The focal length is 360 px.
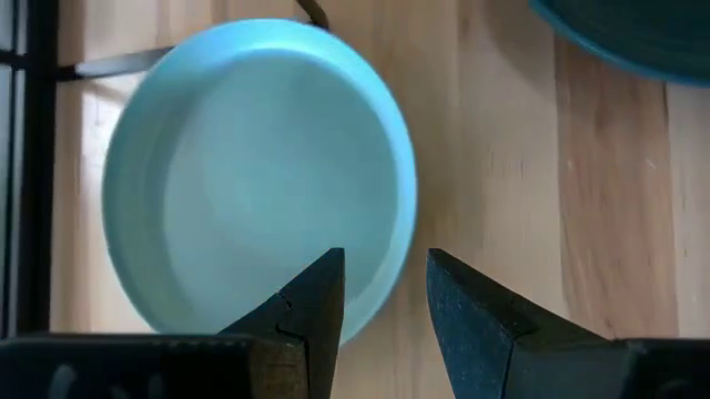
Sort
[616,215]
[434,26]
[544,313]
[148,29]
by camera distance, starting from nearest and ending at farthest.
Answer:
1. [544,313]
2. [616,215]
3. [434,26]
4. [148,29]

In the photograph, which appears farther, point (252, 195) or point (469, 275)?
point (252, 195)

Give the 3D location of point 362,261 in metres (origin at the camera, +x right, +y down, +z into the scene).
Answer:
(0.003, 0.031, 0.192)

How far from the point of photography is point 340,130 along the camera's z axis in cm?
19.8

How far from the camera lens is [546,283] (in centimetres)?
16.9

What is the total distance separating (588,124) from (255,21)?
0.18 metres

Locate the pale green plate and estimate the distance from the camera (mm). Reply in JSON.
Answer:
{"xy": [261, 176], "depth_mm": 210}

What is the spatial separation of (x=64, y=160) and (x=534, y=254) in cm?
30.8

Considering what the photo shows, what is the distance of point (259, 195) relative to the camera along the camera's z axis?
210 mm

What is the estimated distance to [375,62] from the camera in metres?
0.20

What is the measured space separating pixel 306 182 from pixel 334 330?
0.425 ft

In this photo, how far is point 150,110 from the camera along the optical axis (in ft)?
0.70

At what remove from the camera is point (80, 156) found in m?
0.25

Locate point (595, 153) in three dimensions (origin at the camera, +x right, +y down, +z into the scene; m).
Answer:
(0.110, -0.023, 0.165)

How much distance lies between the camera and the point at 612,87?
164mm

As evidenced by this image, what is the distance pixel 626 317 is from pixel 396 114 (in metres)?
0.14

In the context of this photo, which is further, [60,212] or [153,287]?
[60,212]

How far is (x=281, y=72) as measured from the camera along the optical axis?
0.683ft
